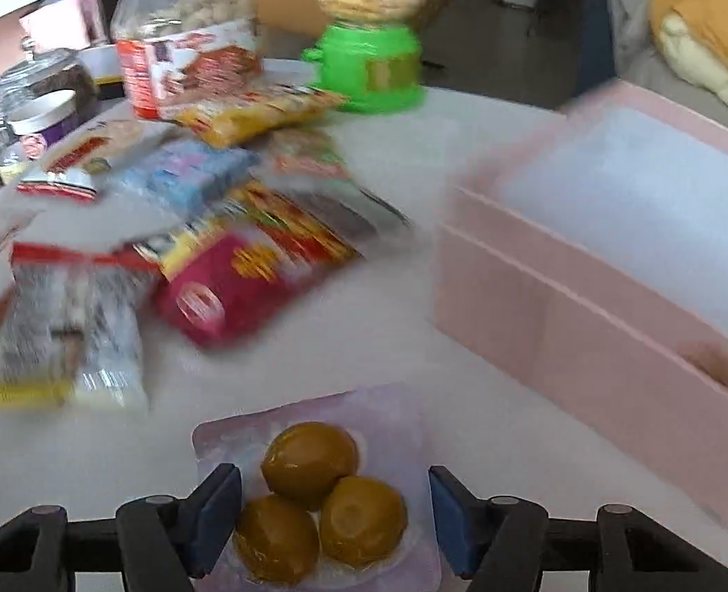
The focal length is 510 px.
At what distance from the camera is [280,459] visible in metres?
0.13

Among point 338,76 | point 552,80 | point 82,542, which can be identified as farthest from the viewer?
point 552,80

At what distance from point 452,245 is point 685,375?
0.312ft

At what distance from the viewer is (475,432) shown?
17.5cm

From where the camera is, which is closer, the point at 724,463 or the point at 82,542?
the point at 82,542

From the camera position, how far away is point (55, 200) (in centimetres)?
30.1

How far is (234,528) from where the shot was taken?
0.12m

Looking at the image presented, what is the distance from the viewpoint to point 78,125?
0.50 meters

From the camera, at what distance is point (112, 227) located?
0.889 ft

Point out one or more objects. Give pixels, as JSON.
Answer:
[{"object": "pink box", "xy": [648, 274]}]

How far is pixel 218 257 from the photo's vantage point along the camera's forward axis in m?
0.22

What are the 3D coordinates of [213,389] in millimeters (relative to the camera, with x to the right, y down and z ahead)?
(-57, 35, 188)

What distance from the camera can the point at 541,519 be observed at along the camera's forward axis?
0.08 metres

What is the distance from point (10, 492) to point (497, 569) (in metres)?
0.18

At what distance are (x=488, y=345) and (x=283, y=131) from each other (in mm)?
202

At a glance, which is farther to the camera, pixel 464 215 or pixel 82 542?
pixel 464 215

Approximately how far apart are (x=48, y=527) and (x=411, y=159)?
0.953ft

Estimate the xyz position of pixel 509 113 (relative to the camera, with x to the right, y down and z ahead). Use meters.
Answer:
(0.114, -0.144, 0.376)
